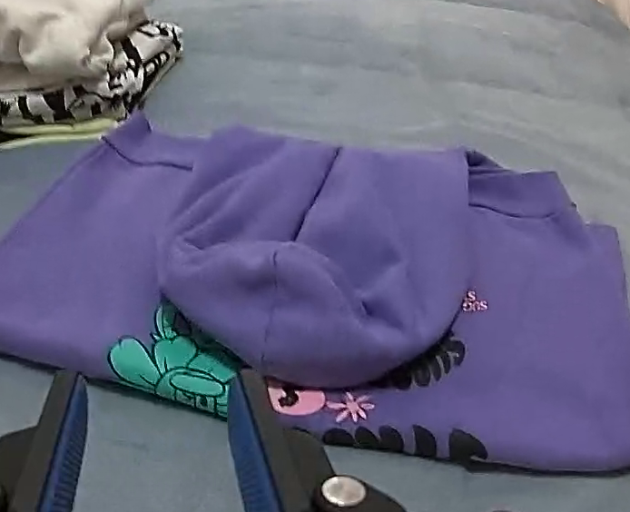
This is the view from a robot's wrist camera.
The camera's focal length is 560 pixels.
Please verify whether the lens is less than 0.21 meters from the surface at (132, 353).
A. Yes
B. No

B. No

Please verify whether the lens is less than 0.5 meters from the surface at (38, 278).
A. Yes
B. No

A. Yes

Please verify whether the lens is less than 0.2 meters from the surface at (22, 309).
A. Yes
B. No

B. No

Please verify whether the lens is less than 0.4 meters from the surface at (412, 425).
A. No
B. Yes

B. Yes

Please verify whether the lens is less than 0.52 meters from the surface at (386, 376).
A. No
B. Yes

B. Yes

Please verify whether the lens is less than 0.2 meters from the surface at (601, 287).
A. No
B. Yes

A. No

